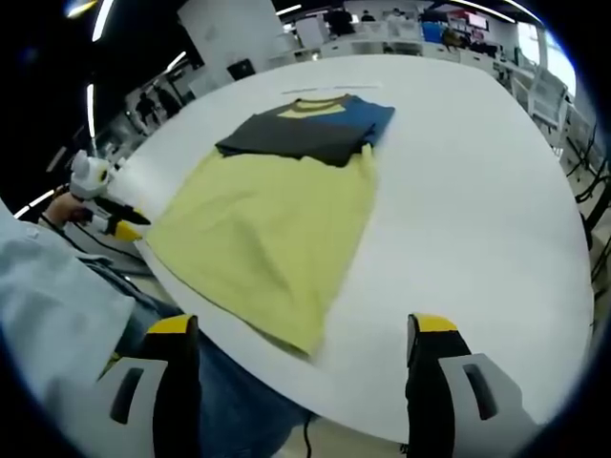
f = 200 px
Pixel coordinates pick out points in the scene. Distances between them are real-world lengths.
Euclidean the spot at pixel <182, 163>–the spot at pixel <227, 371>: 0.49m
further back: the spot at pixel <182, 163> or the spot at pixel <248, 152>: the spot at pixel <182, 163>
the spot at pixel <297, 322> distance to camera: 0.14m
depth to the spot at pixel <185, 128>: 0.74m
